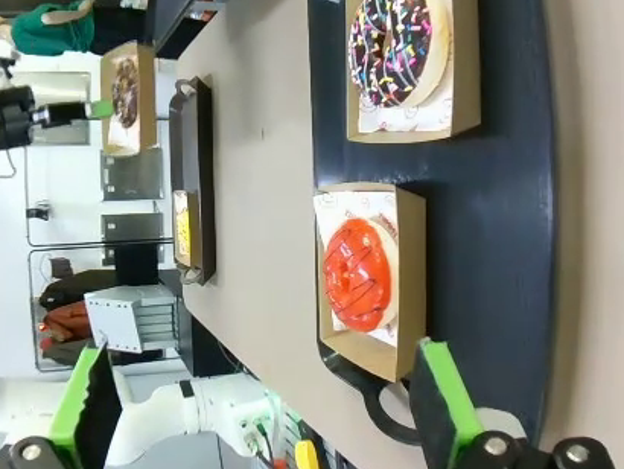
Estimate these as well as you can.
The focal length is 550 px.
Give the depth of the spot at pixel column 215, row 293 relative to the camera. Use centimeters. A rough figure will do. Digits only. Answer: 100
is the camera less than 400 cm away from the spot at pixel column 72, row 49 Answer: Yes.
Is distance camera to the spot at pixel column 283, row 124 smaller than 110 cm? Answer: Yes.
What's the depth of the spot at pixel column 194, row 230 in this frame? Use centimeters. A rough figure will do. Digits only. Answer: 102
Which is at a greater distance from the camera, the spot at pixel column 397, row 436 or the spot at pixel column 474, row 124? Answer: spot at pixel column 397, row 436
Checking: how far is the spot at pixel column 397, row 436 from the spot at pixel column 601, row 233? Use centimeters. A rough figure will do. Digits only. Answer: 22
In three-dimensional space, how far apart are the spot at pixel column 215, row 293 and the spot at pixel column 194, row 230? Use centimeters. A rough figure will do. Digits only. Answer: 12
